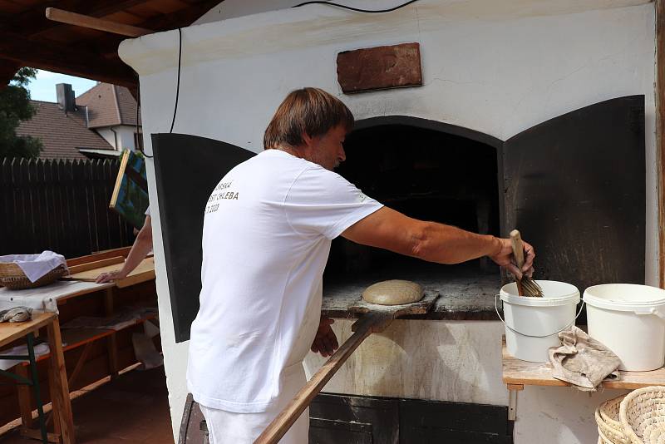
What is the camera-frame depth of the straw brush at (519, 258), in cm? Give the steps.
Edges: (512, 229), (538, 297)
True size across the view ≈ 26.3 cm
Apparent size = √((538 − 512)² + (297 − 229)²) = 73 px
Focal length ≈ 530 px
Depth = focal length × true size ÷ apparent size = 530 × 26.3 ÷ 73 = 190.9 cm
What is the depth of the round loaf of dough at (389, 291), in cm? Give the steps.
Edges: (362, 292), (424, 292)
True size across the view ≈ 27.0 cm
Apparent size = 424 − 362 = 62 px
Depth = focal length × true size ÷ apparent size = 530 × 27.0 ÷ 62 = 230.8 cm
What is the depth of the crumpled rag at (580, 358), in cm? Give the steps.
Edges: (558, 334), (618, 374)
True size across the view ≈ 23.5 cm
Apparent size = √((618 − 558)² + (374 − 334)²) = 72 px
Depth = focal length × true size ÷ apparent size = 530 × 23.5 ÷ 72 = 173.0 cm
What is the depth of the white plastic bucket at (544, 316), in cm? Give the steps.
Edges: (539, 280), (539, 362)
True size across the view ≈ 29.0 cm
Apparent size = 362 − 280 = 82 px
Depth = focal length × true size ÷ apparent size = 530 × 29.0 ÷ 82 = 187.4 cm
